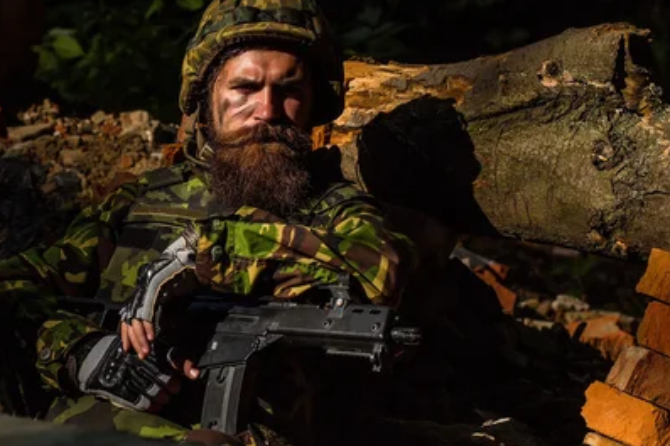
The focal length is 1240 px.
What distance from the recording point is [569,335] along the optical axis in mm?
5747

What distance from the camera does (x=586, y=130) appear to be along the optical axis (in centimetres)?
416

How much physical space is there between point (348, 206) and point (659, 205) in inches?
39.0

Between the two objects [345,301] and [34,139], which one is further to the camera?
[34,139]

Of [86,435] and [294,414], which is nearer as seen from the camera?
[86,435]

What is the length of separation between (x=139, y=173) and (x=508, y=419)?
1.93 meters

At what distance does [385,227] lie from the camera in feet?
12.9

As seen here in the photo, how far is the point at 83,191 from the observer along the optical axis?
5.39 metres

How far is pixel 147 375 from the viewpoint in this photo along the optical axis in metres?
3.53

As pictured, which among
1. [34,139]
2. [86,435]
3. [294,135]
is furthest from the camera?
[34,139]

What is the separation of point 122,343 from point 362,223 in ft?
2.78

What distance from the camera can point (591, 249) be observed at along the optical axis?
14.0 feet

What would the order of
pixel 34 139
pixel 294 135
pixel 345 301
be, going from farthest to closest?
pixel 34 139 → pixel 294 135 → pixel 345 301

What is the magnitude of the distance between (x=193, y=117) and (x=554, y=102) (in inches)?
52.9

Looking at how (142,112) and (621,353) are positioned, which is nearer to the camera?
(621,353)

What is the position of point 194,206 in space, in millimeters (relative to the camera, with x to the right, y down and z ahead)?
(-476, -54, 4204)

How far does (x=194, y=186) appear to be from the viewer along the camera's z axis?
429 centimetres

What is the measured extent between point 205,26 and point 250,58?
0.73 feet

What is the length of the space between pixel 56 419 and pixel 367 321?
3.59 feet

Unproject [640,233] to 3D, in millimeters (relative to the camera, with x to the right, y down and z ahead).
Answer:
(998, 36, 4050)

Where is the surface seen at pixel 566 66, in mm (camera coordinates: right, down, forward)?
(792, -535, 4266)

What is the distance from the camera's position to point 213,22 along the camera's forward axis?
423 centimetres

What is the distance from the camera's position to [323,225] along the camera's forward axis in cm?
401
